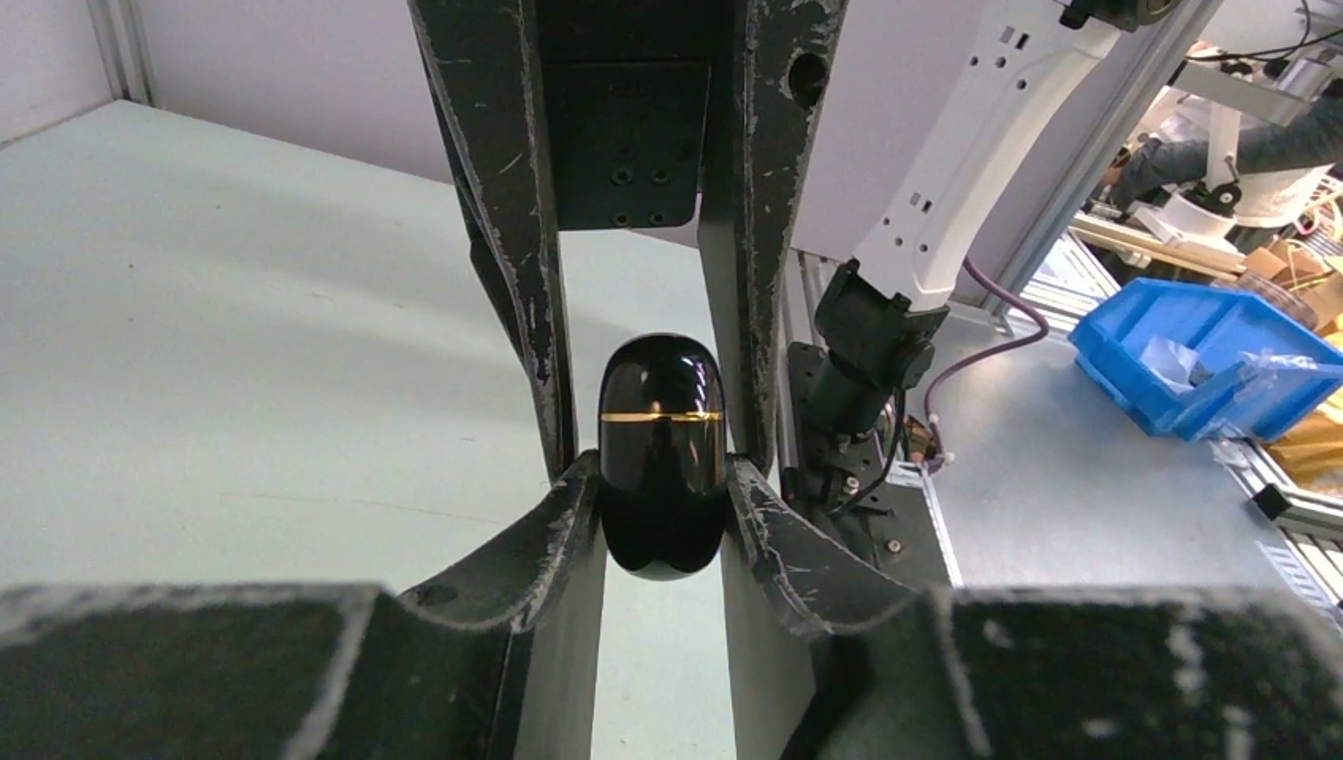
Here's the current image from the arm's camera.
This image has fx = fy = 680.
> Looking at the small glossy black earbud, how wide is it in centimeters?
2.1
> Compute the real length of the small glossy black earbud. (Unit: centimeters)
4.2
